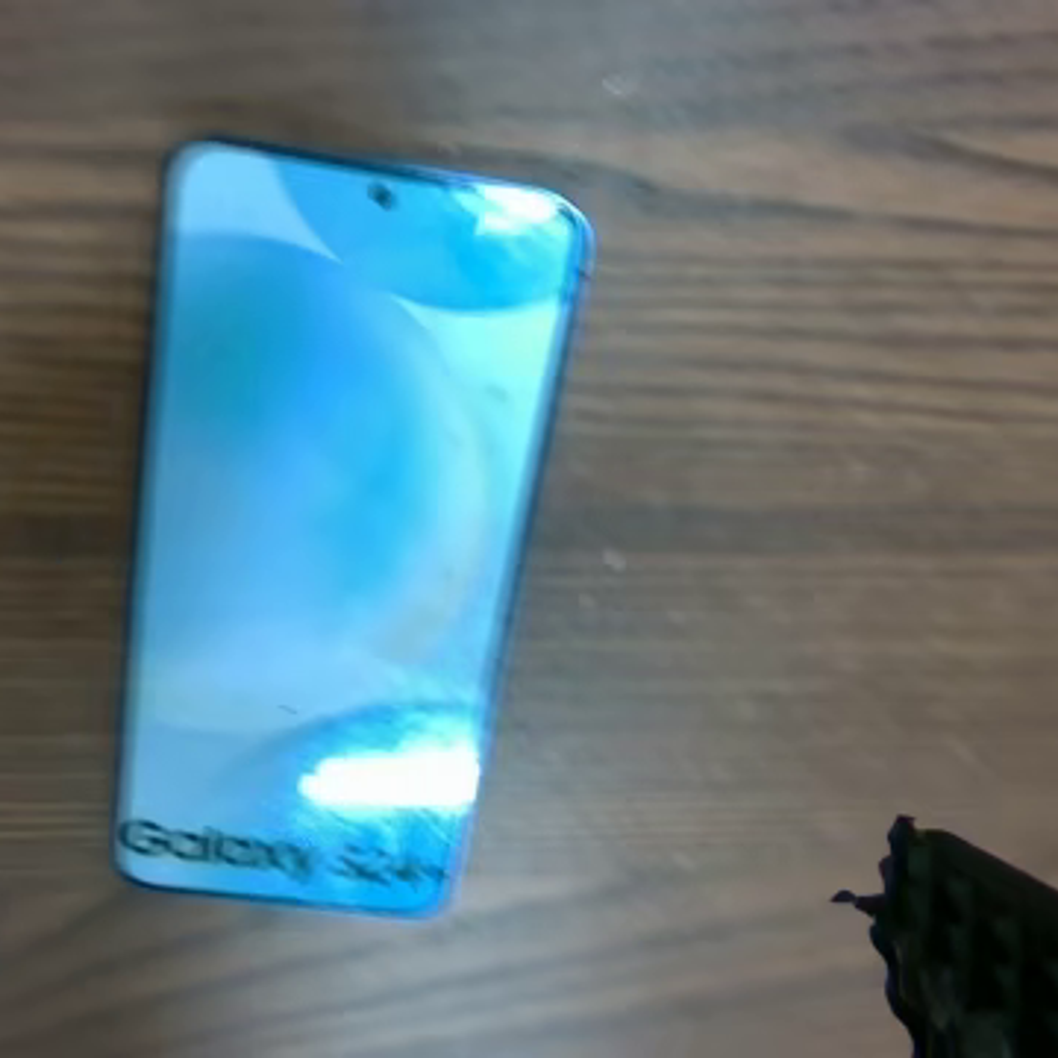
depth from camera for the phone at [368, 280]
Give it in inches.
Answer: Estimated at 7 in.
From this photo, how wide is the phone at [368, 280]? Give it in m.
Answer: Somewhere near 0.07 m.
